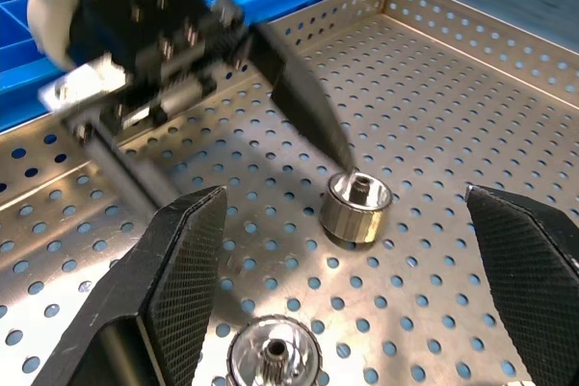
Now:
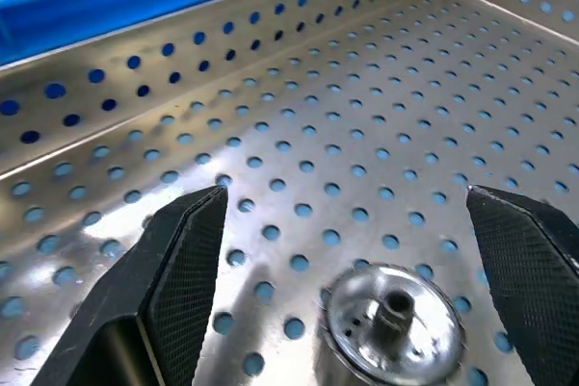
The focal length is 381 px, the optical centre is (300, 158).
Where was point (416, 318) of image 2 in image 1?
[371, 192]
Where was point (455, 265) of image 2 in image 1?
[391, 181]
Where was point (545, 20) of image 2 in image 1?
[445, 39]
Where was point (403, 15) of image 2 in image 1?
[352, 37]
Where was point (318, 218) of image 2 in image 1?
[313, 161]
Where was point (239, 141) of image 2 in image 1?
[258, 121]
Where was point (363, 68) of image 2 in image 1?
[329, 74]
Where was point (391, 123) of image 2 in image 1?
[350, 108]
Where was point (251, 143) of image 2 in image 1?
[266, 123]
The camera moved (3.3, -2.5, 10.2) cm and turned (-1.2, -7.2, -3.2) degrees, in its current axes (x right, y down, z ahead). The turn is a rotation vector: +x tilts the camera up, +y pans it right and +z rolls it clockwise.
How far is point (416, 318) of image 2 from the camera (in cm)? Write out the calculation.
In image 1: (371, 192)
Lens distortion: small
With the camera's turn undone = (371, 192) rotated by (1.2, 7.2, 3.2) degrees = (420, 190)
Parallax in y = 190 - 318 = -128 px
Pixels from centre = 190 - 158 = 32 px
Depth = (focal length × move down - pixels from centre × move ahead) / parallax = (381 × (-2.5) - 32 × 10.2) / (-128) = (-952.5 - 326.4) / (-128) = -1278.9 / (-128) = 10.0 cm
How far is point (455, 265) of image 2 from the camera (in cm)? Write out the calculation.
In image 1: (391, 181)
Lens distortion: small
With the camera's turn undone = (391, 181) rotated by (1.2, 7.2, 3.2) degrees = (442, 180)
Parallax in y = 180 - 265 = -85 px
Pixels from centre = 180 - 158 = 22 px
Depth = (focal length × move down - pixels from centre × move ahead) / parallax = (381 × (-2.5) - 22 × 10.2) / (-85) = (-952.5 - 224.4) / (-85) = -1176.9 / (-85) = 13.8 cm
